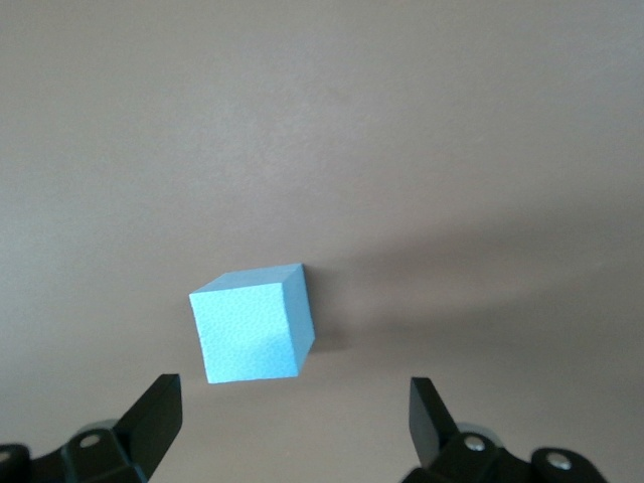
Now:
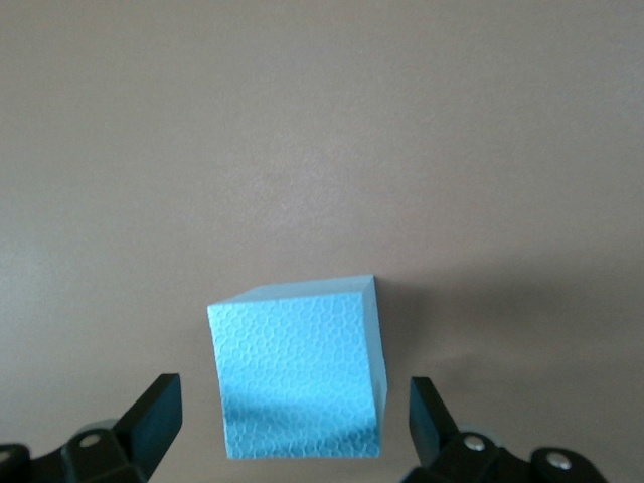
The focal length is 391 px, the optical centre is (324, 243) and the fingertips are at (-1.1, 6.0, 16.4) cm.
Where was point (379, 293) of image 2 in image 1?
[307, 274]
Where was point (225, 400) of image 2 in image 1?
[206, 358]
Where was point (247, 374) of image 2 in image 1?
[219, 341]
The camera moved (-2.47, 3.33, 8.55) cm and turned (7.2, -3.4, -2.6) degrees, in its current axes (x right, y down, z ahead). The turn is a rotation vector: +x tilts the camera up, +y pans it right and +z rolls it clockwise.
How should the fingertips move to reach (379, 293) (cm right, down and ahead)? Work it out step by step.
Same point in image 1: (307, 274)
Lens distortion: small
Corrected for the turn = (307, 274) rotated by (-7.2, 3.4, 2.6) degrees = (328, 324)
Shift in x = 328 - 379 = -51 px
Pixels from centre = 328 - 324 = 4 px
Depth = (focal length × move right - pixels from centre × move ahead) / shift = (391 × (-2.47) - 4 × 8.55) / (-51) = (-965.77 - 34.2) / (-51) = -999.97 / (-51) = 19.6 cm
Right of the camera = (x - centre x) × depth / focal length = (379 - 324) × 19.6 / 391 = 2.8 cm
Down from the camera = (y - centre y) × depth / focal length = (293 - 243) × 19.6 / 391 = 2.5 cm
From the fingertips = (right, down, depth) - fingertips = (2.8, 2.5, 19.6) - (-1.1, 6.0, 16.4) = (3.9, -3.5, 3.2) cm
Between the fingers? no
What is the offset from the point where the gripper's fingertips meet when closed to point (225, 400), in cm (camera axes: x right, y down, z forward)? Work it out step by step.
Same point in image 1: (206, 358)
Lens distortion: small
Corrected for the turn = (206, 358) rotated by (-7.2, 3.4, 2.6) degrees = (220, 406)
Shift in y = 406 - 400 = 6 px, too small to triangulate
Depth ≈ 14.5 cm
Right of the camera = (x - centre x) × depth / focal length = (225 - 324) × 14.5 / 391 = -3.7 cm
Down from the camera = (y - centre y) × depth / focal length = (400 - 243) × 14.5 / 391 = 5.8 cm
From the fingertips = (right, down, depth) - fingertips = (-3.7, 5.8, 14.5) - (-1.1, 6.0, 16.4) = (-2.6, -0.2, -1.9) cm
Between the fingers? maybe
